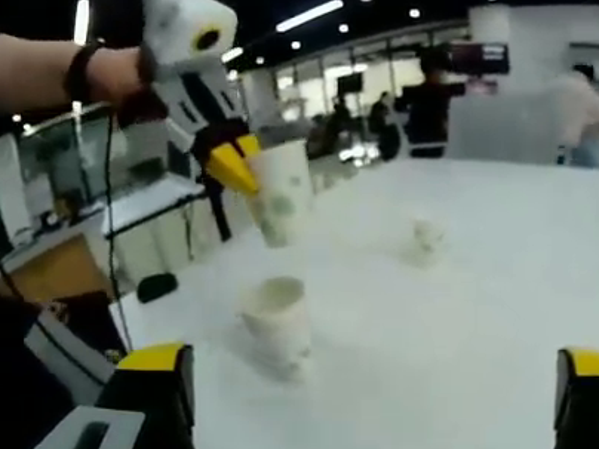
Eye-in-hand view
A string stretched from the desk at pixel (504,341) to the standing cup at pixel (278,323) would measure 25.5 centimetres.
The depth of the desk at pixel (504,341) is 28.8 centimetres.
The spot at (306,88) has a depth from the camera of 574.2 centimetres.
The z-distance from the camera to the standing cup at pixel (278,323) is 29.2 centimetres.
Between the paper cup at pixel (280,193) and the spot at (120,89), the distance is 18.3 centimetres.
